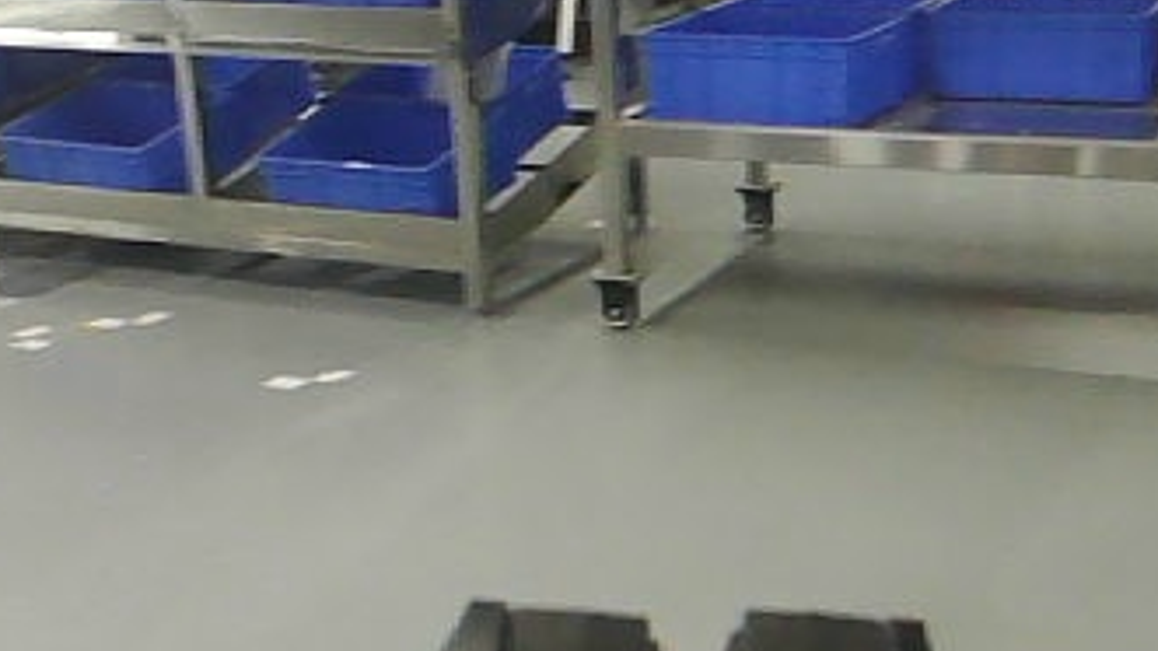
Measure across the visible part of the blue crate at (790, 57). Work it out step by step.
Physical size ≈ 49.8 cm
Edges: (648, 57), (925, 57)
Apparent size = 925 − 648 = 277 px
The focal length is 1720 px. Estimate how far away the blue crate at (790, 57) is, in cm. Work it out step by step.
Distance from the camera = focal length × physical size ÷ apparent size = 1720 × 49.8 ÷ 277 = 309.2 cm
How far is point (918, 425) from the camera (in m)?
2.556
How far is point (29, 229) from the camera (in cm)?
351.3
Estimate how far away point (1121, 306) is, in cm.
302.9
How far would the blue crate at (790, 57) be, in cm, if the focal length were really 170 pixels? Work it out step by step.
Distance from the camera = focal length × physical size ÷ apparent size = 170 × 49.8 ÷ 277 = 30.6 cm
